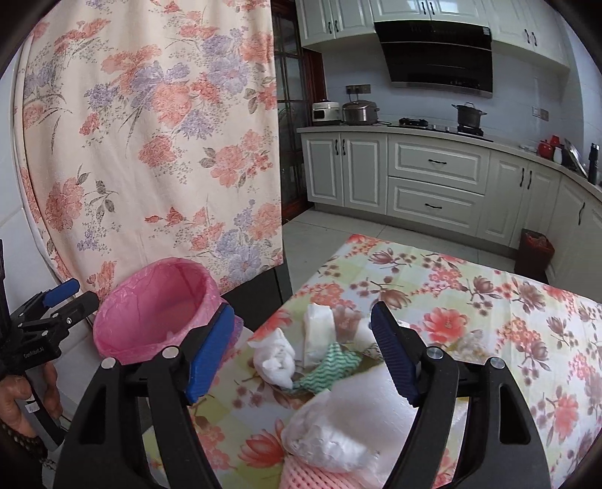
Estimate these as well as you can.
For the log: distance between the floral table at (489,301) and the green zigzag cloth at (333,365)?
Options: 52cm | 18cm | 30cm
30cm
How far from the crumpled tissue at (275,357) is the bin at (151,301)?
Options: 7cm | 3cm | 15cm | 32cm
32cm
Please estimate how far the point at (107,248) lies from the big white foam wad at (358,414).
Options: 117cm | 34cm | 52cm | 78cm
52cm
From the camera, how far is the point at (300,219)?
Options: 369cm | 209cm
209cm
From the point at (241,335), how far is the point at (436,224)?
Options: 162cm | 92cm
162cm
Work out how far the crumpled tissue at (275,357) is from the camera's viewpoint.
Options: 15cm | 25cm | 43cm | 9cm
25cm
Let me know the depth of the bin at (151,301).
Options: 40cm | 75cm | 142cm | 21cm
40cm
